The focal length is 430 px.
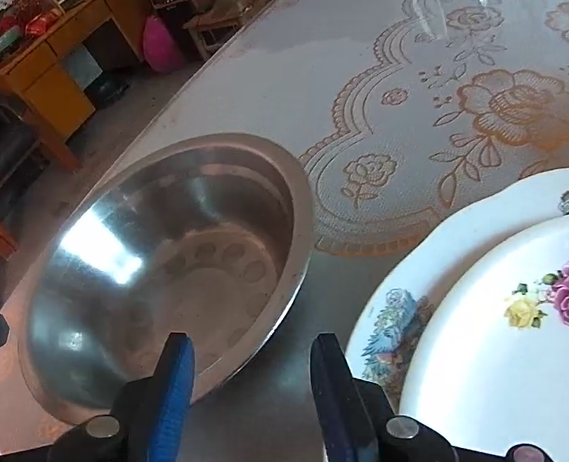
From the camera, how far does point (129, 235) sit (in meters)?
0.263

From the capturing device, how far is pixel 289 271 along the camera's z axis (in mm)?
167

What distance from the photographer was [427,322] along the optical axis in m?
0.148

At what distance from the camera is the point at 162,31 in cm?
238.5

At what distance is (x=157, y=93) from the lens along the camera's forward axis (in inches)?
97.57

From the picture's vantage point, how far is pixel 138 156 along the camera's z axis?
1.239ft

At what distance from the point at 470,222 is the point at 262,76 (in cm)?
28.3

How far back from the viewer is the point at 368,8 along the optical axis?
1.348 ft

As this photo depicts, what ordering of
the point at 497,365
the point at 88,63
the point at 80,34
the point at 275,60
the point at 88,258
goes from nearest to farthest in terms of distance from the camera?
1. the point at 497,365
2. the point at 88,258
3. the point at 275,60
4. the point at 80,34
5. the point at 88,63

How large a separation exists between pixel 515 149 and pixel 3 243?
7.948ft

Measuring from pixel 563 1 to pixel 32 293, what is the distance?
0.494 m

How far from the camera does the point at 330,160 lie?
273 mm

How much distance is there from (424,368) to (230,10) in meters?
2.077

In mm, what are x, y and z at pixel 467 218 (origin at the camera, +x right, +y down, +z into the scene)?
(72, -5, 160)

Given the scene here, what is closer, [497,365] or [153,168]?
[497,365]

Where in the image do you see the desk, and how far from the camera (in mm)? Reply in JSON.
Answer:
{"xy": [436, 34], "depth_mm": 332}

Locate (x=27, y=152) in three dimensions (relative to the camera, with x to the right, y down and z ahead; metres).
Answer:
(-1.465, -0.453, 2.131)

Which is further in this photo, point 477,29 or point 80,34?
point 80,34
